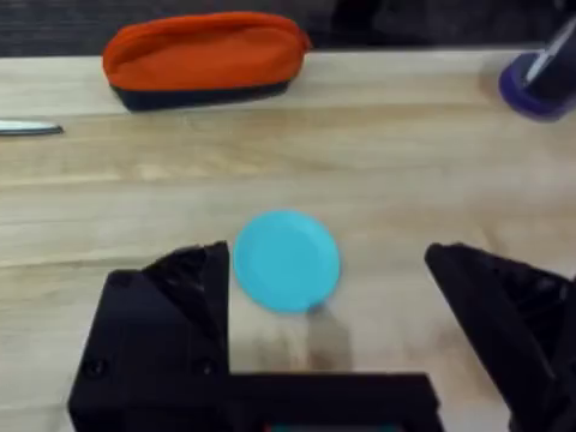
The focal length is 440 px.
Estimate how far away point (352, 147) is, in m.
0.540
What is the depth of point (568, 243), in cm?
51.1
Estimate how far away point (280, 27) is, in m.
0.493
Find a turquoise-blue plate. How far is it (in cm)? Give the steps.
Position in the image: (285, 252)
Opposite edges: (286, 210), (286, 311)
Size in the image = 311 - 210 = 101 px
Actual size ~ 11.2 cm
Depth = focal length * actual size / size in the image = 440 * 11.2 / 101 = 48.8 cm
